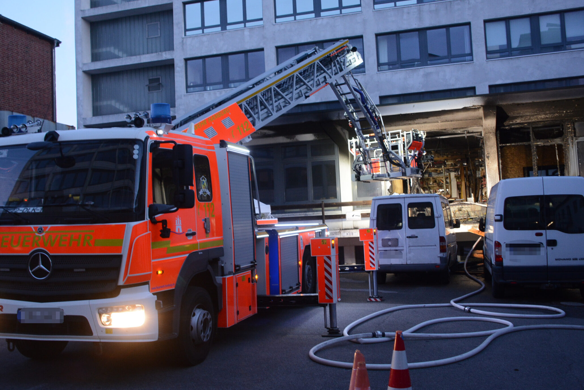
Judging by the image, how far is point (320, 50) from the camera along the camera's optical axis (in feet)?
47.1

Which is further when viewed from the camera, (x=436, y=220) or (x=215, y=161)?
(x=436, y=220)

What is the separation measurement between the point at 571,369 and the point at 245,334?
13.9 feet

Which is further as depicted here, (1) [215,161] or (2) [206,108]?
(2) [206,108]

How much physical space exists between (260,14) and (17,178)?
23555 millimetres

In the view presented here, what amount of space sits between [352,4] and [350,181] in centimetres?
851

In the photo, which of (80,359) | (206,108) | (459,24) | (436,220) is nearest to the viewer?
(80,359)

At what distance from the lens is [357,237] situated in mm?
17911

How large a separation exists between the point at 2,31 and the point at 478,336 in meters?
22.0

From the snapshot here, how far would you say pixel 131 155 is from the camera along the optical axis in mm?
5504

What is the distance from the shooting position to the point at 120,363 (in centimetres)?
650

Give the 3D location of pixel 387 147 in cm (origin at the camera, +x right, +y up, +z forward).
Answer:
(307, 153, 1764)

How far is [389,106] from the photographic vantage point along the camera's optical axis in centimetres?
2022

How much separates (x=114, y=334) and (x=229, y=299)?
1995 millimetres

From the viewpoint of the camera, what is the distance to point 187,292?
6080mm

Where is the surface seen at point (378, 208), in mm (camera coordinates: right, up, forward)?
(2083, -312, 13282)

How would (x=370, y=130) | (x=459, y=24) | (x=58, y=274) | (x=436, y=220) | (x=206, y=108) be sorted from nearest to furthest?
(x=58, y=274) < (x=206, y=108) < (x=436, y=220) < (x=370, y=130) < (x=459, y=24)

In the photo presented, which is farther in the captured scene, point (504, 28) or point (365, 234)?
point (504, 28)

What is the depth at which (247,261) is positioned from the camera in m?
7.56

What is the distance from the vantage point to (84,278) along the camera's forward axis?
519 centimetres

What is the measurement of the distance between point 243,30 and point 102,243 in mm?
23806

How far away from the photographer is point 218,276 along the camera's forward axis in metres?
6.75

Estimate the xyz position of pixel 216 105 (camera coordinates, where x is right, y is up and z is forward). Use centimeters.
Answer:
(-142, 167, 1021)
